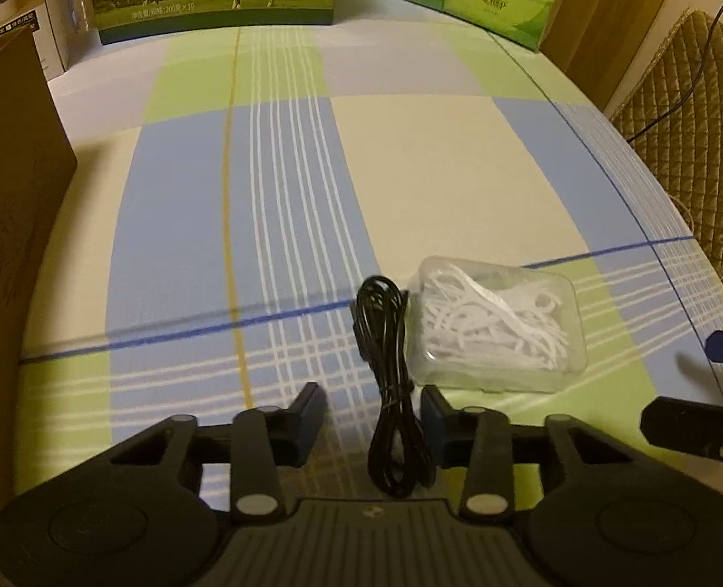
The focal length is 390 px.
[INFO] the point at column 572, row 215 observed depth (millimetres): 246
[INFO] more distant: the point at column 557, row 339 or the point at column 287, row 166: point at column 287, row 166
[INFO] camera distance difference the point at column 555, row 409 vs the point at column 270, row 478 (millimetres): 107
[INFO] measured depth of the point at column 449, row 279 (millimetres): 178
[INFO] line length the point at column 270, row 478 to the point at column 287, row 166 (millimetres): 202
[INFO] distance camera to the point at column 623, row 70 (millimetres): 638
